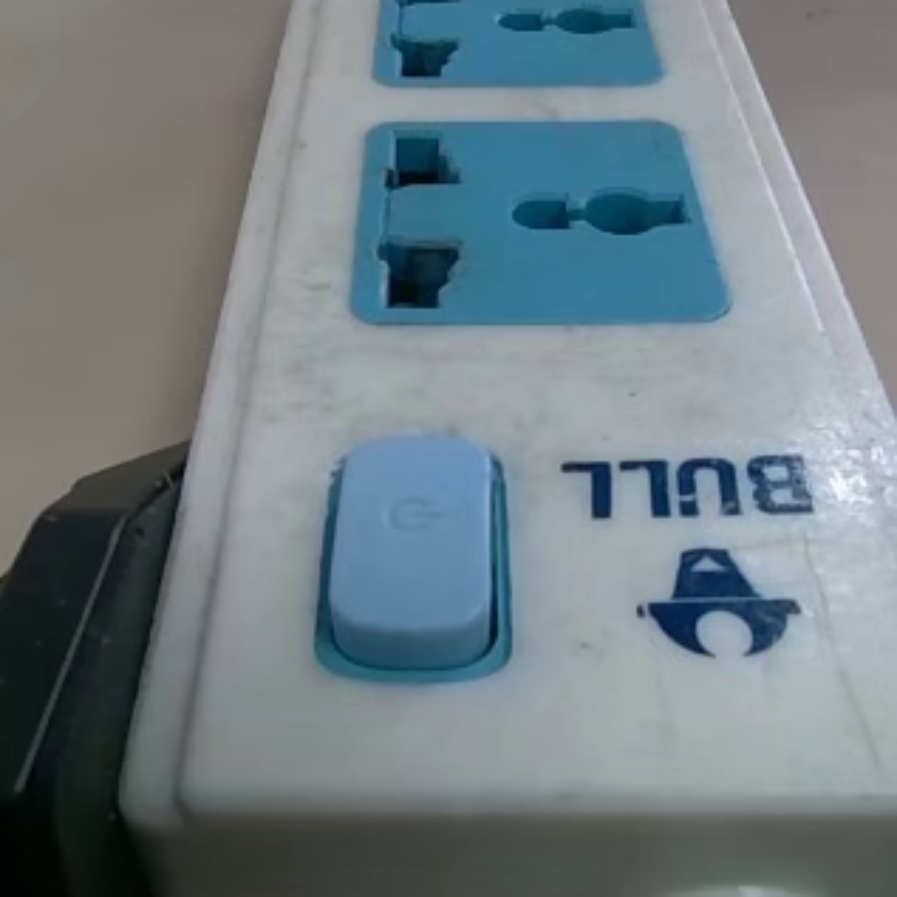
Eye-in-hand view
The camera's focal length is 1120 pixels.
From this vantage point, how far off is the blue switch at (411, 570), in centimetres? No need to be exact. 7 centimetres.
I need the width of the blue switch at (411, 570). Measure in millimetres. 12 millimetres, roughly.
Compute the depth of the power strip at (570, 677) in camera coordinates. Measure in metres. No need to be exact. That's 0.07 metres.
